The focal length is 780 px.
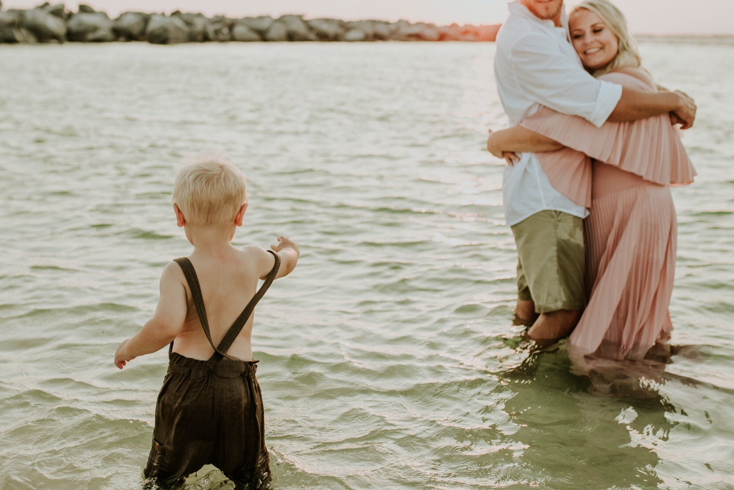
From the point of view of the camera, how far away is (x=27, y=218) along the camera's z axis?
7.78 m

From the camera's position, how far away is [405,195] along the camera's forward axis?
942 centimetres

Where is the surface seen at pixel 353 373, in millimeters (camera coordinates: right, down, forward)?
(-79, 743, 4595)

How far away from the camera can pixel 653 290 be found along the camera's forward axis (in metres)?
4.17

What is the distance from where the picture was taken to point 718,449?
3.79m

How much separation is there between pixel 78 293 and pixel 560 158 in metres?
3.61

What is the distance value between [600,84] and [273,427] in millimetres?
2324

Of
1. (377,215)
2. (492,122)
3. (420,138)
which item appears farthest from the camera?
(492,122)

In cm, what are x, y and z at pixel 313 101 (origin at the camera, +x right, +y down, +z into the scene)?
(-136, -361, 1963)

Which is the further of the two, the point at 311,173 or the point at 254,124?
the point at 254,124

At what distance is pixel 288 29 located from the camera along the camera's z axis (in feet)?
193

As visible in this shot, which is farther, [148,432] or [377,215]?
[377,215]

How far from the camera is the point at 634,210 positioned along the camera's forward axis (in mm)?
4073

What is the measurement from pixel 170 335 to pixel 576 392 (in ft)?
7.92

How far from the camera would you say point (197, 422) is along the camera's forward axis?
293 cm

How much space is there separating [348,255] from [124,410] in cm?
317

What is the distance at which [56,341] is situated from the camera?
4919 mm

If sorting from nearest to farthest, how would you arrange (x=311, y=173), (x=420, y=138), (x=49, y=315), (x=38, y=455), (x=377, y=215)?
(x=38, y=455)
(x=49, y=315)
(x=377, y=215)
(x=311, y=173)
(x=420, y=138)

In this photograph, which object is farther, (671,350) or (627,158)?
(671,350)

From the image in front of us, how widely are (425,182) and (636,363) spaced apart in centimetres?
614

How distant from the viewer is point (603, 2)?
4.00 m

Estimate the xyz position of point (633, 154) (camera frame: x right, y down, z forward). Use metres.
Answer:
(1.34, -0.46, 3.98)

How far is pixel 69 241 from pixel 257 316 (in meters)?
2.49
